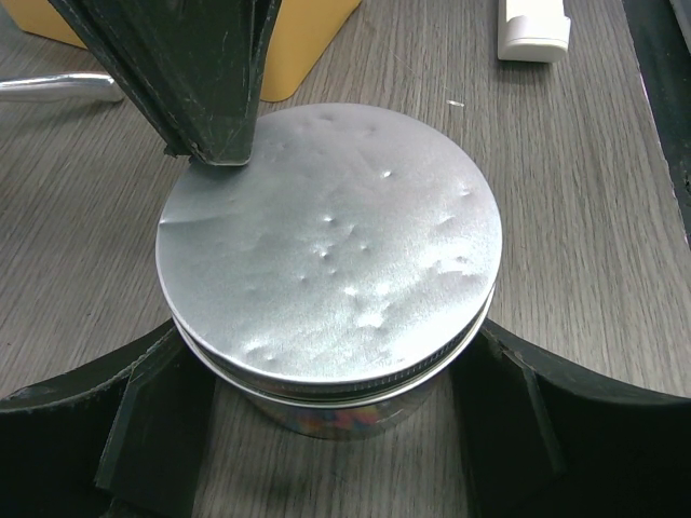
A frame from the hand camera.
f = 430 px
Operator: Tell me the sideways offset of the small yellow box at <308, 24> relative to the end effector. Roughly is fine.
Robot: 14 mm to the left, approximately.
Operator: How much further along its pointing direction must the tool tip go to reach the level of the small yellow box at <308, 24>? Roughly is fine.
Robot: 142 mm forward.
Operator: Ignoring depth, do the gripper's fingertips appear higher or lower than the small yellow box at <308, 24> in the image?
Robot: In the image, the gripper's fingertips appear lower than the small yellow box at <308, 24>.
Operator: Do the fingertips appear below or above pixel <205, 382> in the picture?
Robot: In the picture, the fingertips are above pixel <205, 382>.
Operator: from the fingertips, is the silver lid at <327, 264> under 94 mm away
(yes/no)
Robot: Yes
